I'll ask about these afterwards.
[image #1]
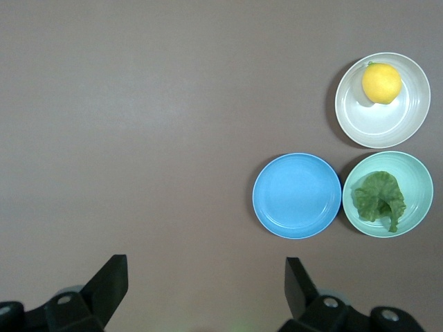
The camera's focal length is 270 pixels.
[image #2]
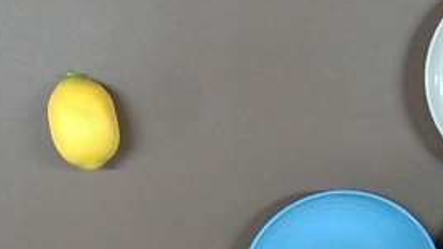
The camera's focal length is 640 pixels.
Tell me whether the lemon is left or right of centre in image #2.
Left
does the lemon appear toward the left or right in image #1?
Right
